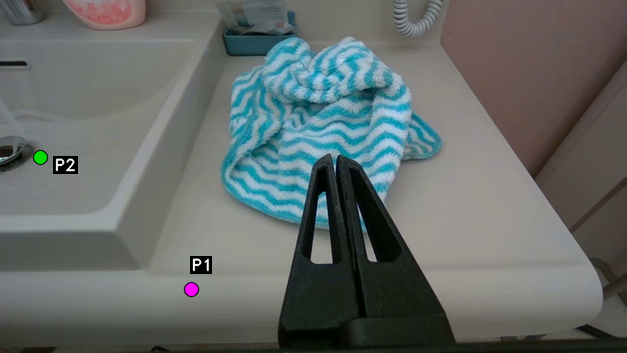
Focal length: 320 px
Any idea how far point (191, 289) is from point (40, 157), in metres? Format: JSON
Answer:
{"estimate_m": 0.357}
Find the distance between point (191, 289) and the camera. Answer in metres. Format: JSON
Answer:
{"estimate_m": 0.243}
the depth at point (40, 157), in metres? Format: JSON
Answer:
{"estimate_m": 0.432}
